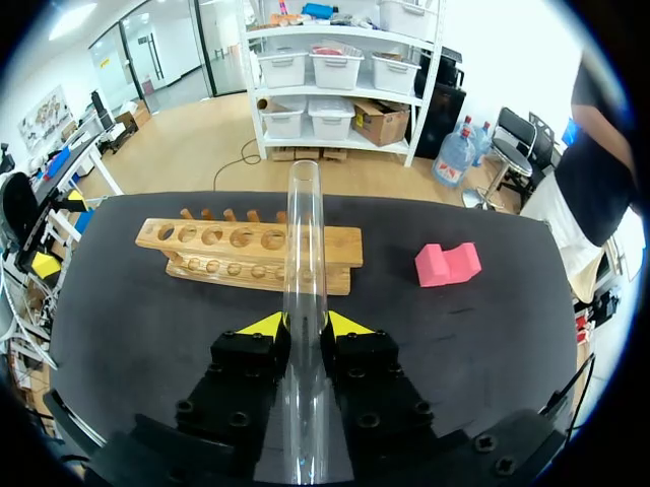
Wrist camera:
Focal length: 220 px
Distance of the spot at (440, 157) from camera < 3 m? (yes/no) Yes
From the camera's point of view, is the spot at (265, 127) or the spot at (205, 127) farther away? The spot at (205, 127)
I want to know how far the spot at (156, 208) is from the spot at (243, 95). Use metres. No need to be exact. Approximately 3.1 m
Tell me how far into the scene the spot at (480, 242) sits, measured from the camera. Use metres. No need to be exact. Approximately 0.3 m
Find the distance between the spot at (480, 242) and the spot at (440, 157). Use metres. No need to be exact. Approximately 1.4 m
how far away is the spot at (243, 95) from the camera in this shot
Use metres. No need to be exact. Approximately 2.5 m
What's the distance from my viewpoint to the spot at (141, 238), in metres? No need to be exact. Approximately 0.2 m
